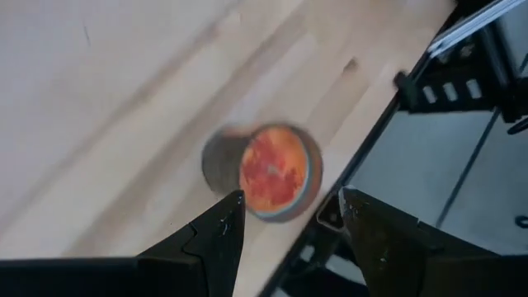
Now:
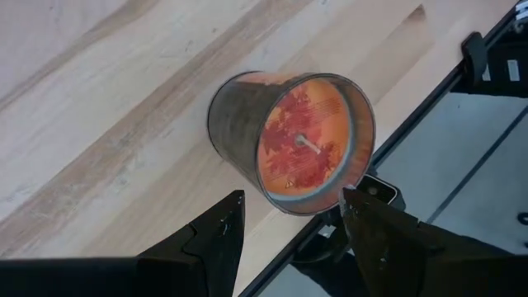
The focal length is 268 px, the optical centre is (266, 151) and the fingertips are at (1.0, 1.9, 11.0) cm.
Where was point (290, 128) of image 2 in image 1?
[262, 162]
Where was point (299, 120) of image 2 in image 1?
[267, 155]
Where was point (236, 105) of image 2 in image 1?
[222, 151]
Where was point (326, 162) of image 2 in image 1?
[293, 183]
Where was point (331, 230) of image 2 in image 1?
[311, 252]
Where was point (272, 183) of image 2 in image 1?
[255, 203]
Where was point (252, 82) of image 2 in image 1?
[232, 133]
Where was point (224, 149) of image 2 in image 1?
[217, 185]
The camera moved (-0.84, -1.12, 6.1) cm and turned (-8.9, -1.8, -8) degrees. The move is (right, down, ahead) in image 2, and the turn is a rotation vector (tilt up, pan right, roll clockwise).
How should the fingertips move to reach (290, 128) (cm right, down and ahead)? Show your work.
In image 1: (262, 162)
Lens distortion: small
With the camera's turn undone = (262, 162) rotated by (8.9, 1.8, 8) degrees = (272, 120)
Parallax in x = 272 − 290 = -18 px
Pixels from centre = 272 − 266 = 6 px
Depth = (focal length × move right − pixels from centre × move ahead) ÷ parallax = (268 × (-0.84) − 6 × 6.1) ÷ (-18) = (-225.12 − 36.6) ÷ (-18) = -261.72 ÷ (-18) = 14.5 cm
Right of the camera = (x − centre x) × depth ÷ focal length = (290 − 266) × 14.5 ÷ 268 = 1.3 cm
Down from the camera = (y − centre y) × depth ÷ focal length = (128 − 151) × 14.5 ÷ 268 = -1.2 cm
Offset = (right, down, depth) − fingertips = (1.3, -1.2, 14.5) − (1.0, 1.9, 11.0) = (0.3, -3.1, 3.5) cm
If I closed now, would that point be between the fingertips? no
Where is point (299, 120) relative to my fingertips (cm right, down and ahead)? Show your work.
In image 1: (267, 155)
Lens distortion: small
With the camera's turn undone = (267, 155) rotated by (8.9, 1.8, 8) degrees = (278, 114)
Parallax in x = 278 − 299 = -21 px
Pixels from centre = 278 − 266 = 12 px
Depth = (focal length × move right − pixels from centre × move ahead) ÷ parallax = (268 × (-0.84) − 12 × 6.1) ÷ (-21) = (-225.12 − 73.2) ÷ (-21) = -298.32 ÷ (-21) = 14.2 cm
Right of the camera = (x − centre x) × depth ÷ focal length = (299 − 266) × 14.2 ÷ 268 = 1.7 cm
Down from the camera = (y − centre y) × depth ÷ focal length = (120 − 151) × 14.2 ÷ 268 = -1.6 cm
Offset = (right, down, depth) − fingertips = (1.7, -1.6, 14.2) − (1.0, 1.9, 11.0) = (0.7, -3.5, 3.2) cm
If I closed now, would that point be between the fingertips? no
